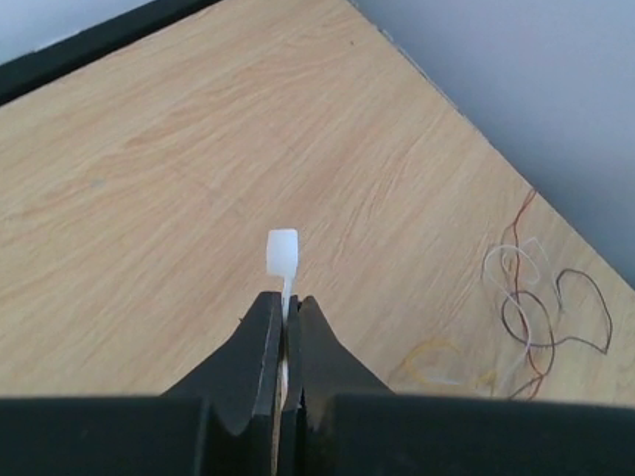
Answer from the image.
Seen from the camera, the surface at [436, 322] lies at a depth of 52.2 centimeters.
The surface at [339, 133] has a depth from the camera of 57.5 centimeters.
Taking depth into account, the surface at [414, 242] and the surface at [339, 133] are 13.0 centimeters apart.
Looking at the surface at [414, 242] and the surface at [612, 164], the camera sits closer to the surface at [414, 242].
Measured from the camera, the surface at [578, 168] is 76.8 centimeters away.
